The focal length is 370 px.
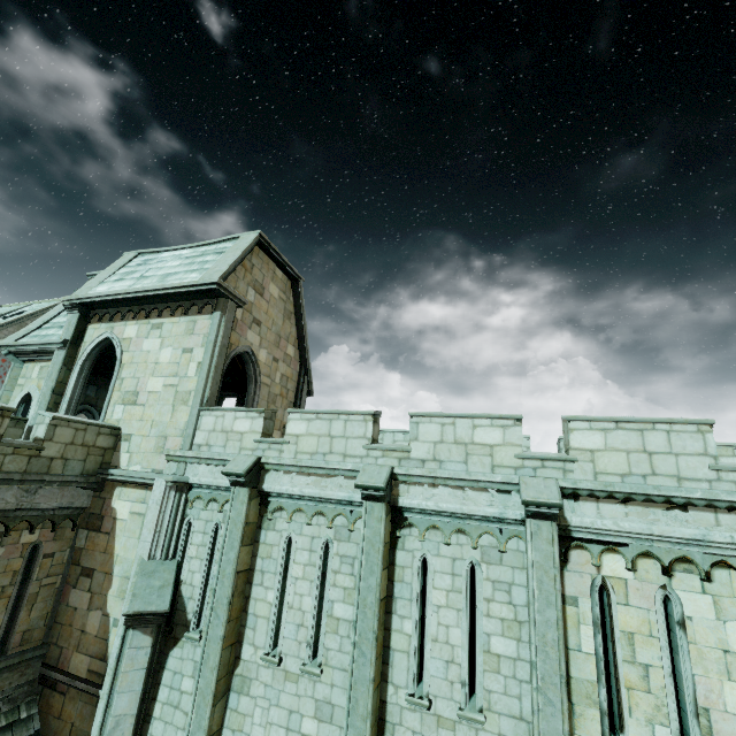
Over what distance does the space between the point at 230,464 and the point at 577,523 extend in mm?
7515

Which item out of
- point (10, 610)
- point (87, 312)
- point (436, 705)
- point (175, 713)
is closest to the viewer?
point (436, 705)

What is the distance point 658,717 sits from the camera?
5.88 meters

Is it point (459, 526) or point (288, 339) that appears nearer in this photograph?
point (459, 526)

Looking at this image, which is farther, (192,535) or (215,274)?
(215,274)

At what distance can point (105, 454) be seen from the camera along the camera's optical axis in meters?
10.8

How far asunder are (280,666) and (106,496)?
6.85 metres

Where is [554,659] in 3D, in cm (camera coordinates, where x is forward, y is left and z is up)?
(606, -308, -480)

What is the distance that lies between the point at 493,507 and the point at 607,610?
96.0 inches

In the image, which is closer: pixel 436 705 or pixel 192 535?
pixel 436 705

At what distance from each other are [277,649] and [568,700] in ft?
18.7

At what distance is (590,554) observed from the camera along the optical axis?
676 cm

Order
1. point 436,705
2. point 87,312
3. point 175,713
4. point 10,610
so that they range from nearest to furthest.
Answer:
point 436,705
point 175,713
point 10,610
point 87,312

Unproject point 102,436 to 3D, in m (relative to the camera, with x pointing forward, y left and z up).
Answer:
(10.74, 7.74, -2.00)

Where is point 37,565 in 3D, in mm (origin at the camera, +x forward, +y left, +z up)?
(9367, 8416, -5020)

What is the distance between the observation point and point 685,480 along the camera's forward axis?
21.4 ft

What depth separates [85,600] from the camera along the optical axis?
9.73 m

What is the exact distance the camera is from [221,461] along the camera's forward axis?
9.61 metres

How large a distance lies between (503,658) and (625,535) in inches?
124

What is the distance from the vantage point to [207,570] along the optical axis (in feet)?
30.1

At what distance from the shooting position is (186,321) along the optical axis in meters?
11.8

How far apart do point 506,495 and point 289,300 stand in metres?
11.6

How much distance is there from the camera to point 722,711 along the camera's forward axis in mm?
5676
